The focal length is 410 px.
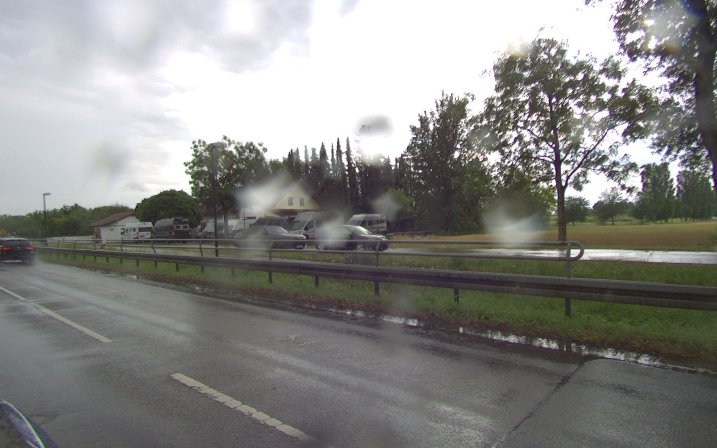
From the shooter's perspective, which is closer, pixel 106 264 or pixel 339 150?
pixel 106 264

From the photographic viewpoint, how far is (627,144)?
1927cm

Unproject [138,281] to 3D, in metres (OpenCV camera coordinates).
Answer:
(-7.37, 1.87, 13.94)

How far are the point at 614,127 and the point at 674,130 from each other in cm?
396

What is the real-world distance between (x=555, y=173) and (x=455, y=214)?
53.0 feet

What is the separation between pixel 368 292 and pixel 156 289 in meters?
6.48

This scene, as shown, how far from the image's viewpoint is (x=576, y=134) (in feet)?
68.3

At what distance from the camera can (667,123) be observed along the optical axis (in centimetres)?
2018

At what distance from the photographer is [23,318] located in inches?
300

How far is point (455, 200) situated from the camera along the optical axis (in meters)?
37.3

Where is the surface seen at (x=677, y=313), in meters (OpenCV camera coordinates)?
(5.18, 1.41, 6.64)

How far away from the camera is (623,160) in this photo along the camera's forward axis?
63.4 ft

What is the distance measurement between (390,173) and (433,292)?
2608 inches

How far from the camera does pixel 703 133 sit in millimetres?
18397

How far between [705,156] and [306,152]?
61.3m

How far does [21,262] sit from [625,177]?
3230cm

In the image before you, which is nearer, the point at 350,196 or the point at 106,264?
the point at 106,264

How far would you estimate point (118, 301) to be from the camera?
9.62m

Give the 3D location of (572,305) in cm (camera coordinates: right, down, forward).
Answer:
(338, 125, 648)

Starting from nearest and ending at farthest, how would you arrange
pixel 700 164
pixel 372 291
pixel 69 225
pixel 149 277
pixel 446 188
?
pixel 372 291 < pixel 149 277 < pixel 700 164 < pixel 446 188 < pixel 69 225

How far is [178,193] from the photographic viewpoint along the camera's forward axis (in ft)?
192

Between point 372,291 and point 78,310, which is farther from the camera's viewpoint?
point 372,291

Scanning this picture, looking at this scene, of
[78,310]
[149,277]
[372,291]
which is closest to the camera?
[78,310]
